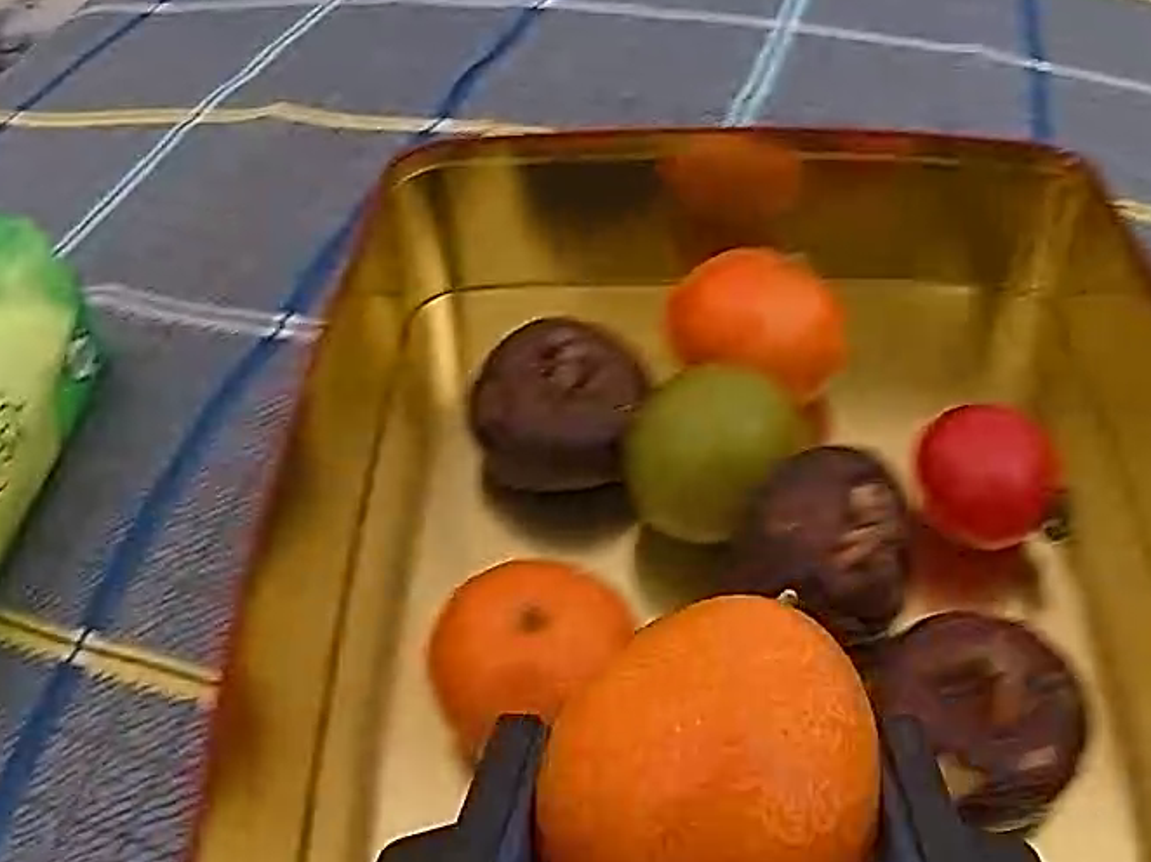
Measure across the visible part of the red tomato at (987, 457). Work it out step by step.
Actual size ≈ 3.0 cm
Endpoints: (987, 404), (987, 548)
Apparent size = 548 - 404 = 144 px
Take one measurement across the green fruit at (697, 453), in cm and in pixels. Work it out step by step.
Actual size ≈ 3.7 cm
Endpoints: (644, 519), (761, 375)
Apparent size = √((761 - 644)² + (519 - 375)²) = 186 px
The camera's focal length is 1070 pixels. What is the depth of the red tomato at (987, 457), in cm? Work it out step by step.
Depth = focal length · actual size / apparent size = 1070 · 3.0 / 144 = 22.3 cm
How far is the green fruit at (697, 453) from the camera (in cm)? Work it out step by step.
Depth = focal length · actual size / apparent size = 1070 · 3.7 / 186 = 21.3 cm
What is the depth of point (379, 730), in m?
0.198
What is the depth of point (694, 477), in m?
0.208
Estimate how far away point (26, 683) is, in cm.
19.7
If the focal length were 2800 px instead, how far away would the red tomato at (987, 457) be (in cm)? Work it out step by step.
Depth = focal length · actual size / apparent size = 2800 · 3.0 / 144 = 58.3 cm
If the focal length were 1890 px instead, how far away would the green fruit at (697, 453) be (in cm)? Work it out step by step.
Depth = focal length · actual size / apparent size = 1890 · 3.7 / 186 = 37.6 cm
